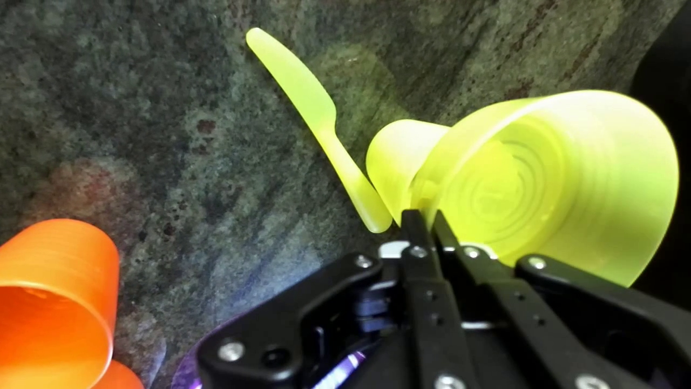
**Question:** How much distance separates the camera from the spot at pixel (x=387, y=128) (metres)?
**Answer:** 0.275 m

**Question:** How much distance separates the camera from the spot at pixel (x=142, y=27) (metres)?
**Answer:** 0.216 m

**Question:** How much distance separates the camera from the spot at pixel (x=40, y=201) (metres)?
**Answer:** 0.233 m

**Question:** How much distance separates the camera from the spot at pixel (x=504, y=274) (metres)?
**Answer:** 0.115 m

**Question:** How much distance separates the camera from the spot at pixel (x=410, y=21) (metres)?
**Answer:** 0.262 m

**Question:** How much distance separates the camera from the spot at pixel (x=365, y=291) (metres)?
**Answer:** 0.117 m

